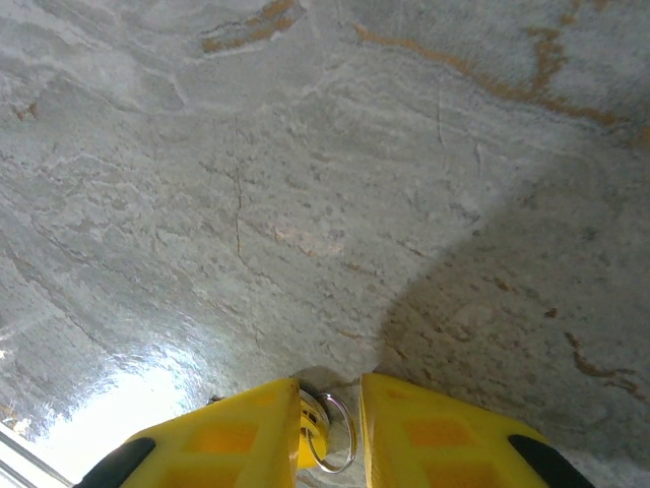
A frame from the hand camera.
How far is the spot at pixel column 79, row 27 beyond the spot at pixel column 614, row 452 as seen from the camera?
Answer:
Just about 22 millimeters.
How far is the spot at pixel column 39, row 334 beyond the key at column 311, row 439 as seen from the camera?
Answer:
Just about 54 millimeters.
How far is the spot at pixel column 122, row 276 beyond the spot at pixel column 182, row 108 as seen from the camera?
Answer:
Just about 30 millimeters.
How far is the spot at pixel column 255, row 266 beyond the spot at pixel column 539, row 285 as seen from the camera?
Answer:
Just about 27 millimeters.
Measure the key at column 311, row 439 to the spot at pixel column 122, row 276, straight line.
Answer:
approx 73 millimeters
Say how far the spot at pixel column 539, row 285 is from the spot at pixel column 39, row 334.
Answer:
176 millimeters
